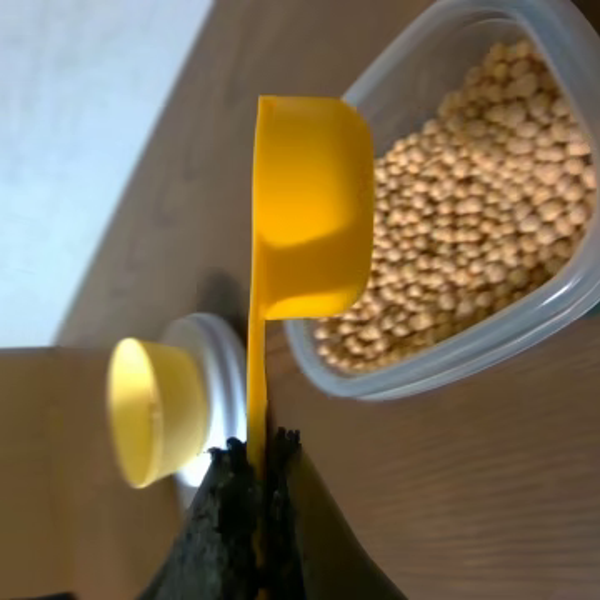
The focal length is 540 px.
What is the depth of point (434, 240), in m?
0.220
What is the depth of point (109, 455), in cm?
80.8
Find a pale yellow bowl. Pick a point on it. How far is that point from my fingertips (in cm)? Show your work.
Where the fingertips would meet: pixel (243, 495), depth ≈ 9.5 cm
Pale yellow bowl: pixel (167, 384), depth ≈ 40.0 cm
Ahead = object depth - fingertip depth = 40.0 - 9.5 = 30.5 cm
Right of the fingertips ≈ -5.7 cm
Down from the fingertips ≈ 3.0 cm
Straight-line distance = sqrt(ahead^2 + right^2 + down^2) = sqrt(30.5^2 + (-5.7)^2 + 3.0^2) = 31.2 cm
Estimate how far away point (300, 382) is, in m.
0.380
